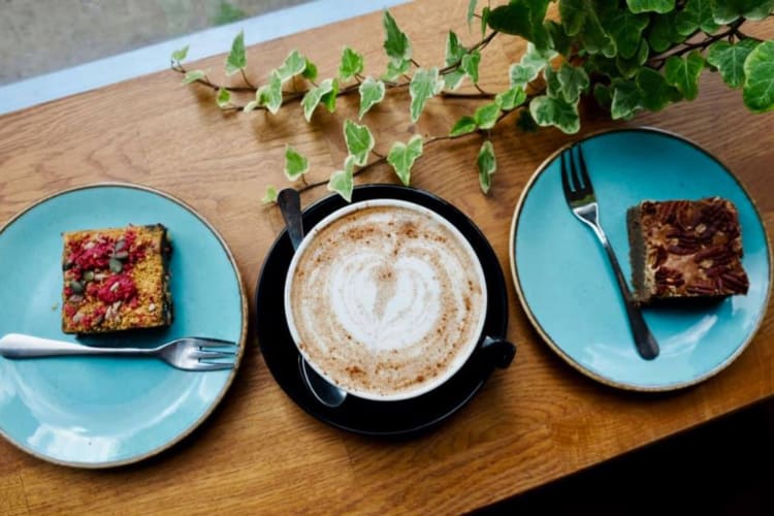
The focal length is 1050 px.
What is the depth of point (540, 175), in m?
0.664
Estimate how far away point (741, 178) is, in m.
0.692
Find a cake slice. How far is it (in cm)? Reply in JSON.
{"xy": [685, 250], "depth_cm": 65.4}
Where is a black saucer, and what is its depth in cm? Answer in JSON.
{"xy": [364, 408], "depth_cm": 64.0}
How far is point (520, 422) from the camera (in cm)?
65.9
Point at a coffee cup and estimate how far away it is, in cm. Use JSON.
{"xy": [387, 300], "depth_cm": 61.1}
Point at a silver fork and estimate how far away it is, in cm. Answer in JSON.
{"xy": [590, 217], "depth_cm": 66.6}
